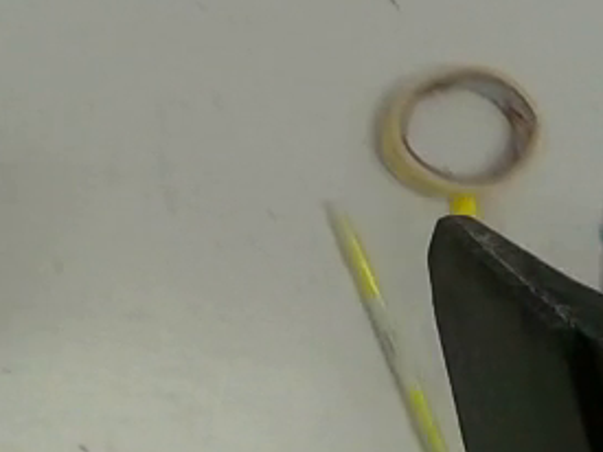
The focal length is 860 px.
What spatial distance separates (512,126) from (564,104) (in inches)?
1.99

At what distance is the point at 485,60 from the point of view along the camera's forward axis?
535mm

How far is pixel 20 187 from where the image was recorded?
0.395m

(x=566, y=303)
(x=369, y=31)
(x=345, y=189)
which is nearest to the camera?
(x=566, y=303)

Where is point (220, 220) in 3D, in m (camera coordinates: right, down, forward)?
(-0.041, -0.003, 0.434)

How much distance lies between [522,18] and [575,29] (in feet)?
0.136

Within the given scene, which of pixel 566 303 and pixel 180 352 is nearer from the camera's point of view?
pixel 566 303

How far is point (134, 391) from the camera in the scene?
0.395 metres

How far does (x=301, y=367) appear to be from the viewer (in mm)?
432

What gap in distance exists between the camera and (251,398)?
417 mm

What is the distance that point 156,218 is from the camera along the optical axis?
1.377ft

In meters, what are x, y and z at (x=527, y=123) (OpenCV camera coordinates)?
(0.132, -0.061, 0.519)

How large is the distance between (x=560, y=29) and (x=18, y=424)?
0.413 m

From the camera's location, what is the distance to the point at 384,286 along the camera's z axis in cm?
46.3

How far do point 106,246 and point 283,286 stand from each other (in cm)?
9.2

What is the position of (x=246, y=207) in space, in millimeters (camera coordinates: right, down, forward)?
(-29, -10, 442)

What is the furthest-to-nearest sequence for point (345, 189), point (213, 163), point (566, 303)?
point (345, 189), point (213, 163), point (566, 303)

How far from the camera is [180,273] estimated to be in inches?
16.43

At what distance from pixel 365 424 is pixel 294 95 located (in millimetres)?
175

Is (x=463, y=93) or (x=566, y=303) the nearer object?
(x=566, y=303)

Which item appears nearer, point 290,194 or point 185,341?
point 185,341

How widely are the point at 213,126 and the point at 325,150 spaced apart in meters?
0.064

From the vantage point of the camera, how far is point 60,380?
382 mm
